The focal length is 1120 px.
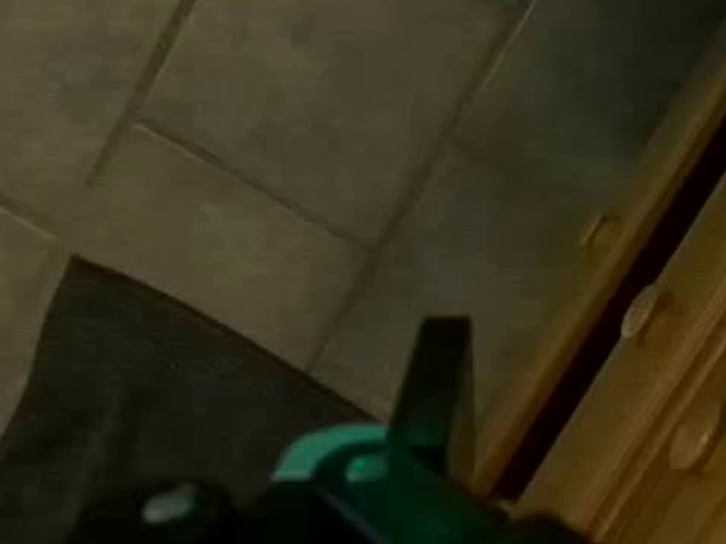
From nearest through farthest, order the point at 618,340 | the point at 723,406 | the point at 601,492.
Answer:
the point at 723,406 → the point at 601,492 → the point at 618,340

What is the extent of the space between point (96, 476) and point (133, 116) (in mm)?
414

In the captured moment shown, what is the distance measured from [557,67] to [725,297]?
1.897ft

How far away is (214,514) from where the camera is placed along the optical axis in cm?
11.5

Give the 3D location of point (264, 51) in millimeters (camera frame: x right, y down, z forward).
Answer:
(-101, -236, 1220)

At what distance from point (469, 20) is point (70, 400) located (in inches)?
24.31

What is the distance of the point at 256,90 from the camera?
123.1 centimetres

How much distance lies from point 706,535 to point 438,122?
2.814 ft

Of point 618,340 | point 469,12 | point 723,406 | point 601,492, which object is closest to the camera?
point 723,406

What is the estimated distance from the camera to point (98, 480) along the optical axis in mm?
1359

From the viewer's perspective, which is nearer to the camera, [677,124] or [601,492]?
[601,492]

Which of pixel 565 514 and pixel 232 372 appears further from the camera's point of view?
pixel 232 372

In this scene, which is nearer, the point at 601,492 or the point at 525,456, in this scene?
the point at 601,492

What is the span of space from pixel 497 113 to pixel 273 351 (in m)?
0.368

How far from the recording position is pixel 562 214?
1213 mm

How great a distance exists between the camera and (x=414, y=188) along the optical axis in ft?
4.039

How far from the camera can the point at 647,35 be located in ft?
3.780

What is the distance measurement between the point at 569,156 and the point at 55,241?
0.570 m

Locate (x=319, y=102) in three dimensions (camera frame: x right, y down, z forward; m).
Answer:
(-0.044, -0.183, 1.225)

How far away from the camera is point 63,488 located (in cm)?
137.2

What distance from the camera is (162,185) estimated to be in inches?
50.08

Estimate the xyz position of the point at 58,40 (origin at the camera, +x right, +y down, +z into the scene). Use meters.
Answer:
(-0.315, -0.247, 1.251)

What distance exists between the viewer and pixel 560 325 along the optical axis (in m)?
0.951
